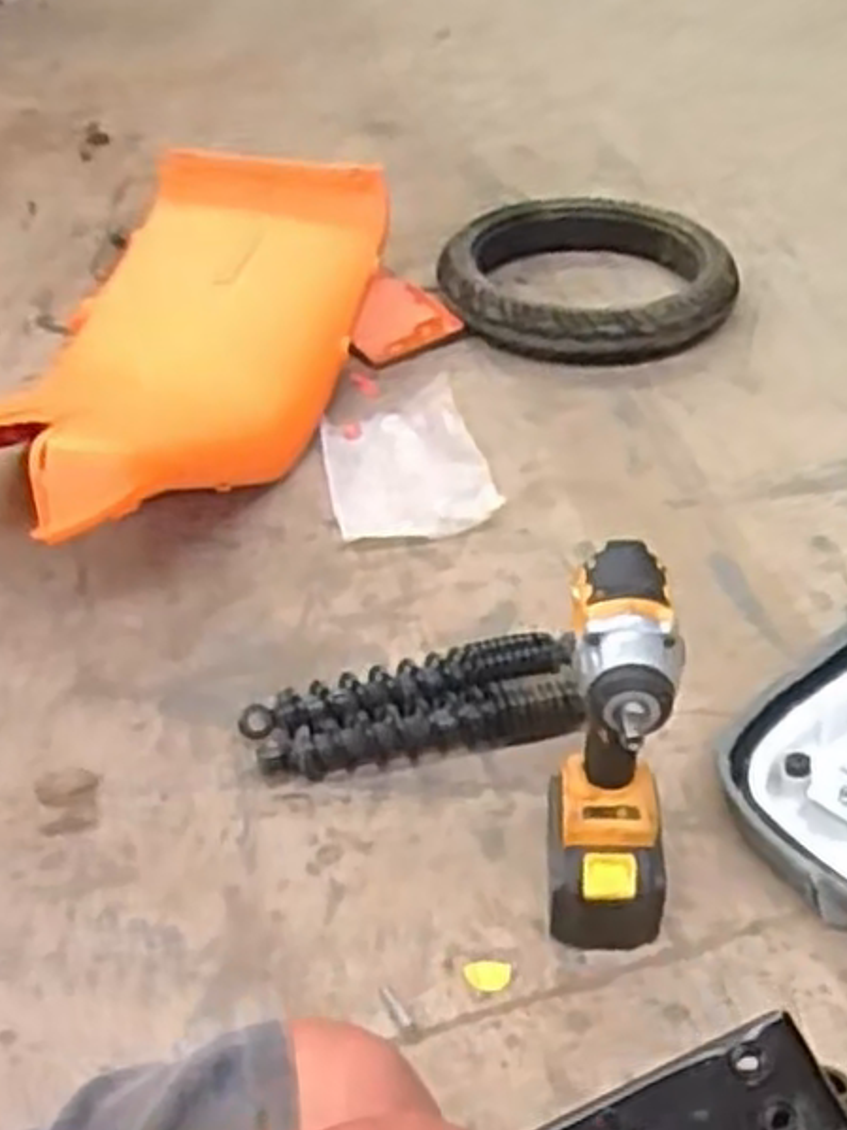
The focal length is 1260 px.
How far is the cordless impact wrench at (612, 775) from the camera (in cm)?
80.2
